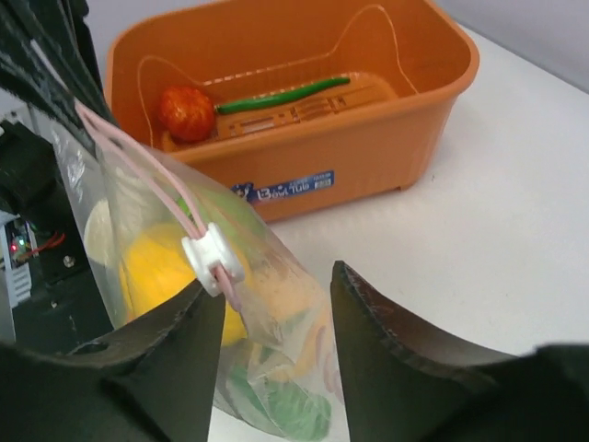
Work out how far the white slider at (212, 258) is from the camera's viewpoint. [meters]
0.130 m
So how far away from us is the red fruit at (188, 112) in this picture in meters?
0.534 m
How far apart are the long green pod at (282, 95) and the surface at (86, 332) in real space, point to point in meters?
0.424 m
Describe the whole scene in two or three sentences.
An orange plastic bin sits on a white surface, with a round red item and a long green vegetable inside it. In front of it, a translucent bag with a pink drawstring and a white cord stopper holds several colorful items, including something yellow. Dark gripper fingers reach in from the bottom of the view, and other black robotic hardware is visible on the left.
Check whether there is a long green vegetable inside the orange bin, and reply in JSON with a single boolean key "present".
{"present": true}
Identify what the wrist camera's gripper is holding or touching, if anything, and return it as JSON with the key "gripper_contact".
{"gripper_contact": "clear drawstring bag with colorful items inside"}
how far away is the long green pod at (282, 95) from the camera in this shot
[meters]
0.611 m
